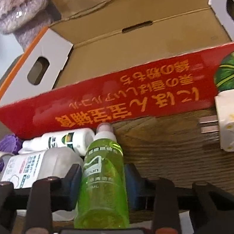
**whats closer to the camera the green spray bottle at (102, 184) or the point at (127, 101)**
The nearer one is the green spray bottle at (102, 184).

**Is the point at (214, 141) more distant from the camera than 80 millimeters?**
yes

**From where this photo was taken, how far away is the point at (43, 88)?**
Looks like 33.3 centimeters.

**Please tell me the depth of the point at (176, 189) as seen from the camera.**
Roughly 9.1 centimeters from the viewpoint.

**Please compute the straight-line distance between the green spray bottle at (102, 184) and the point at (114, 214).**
Roughly 2.2 centimeters in a straight line.

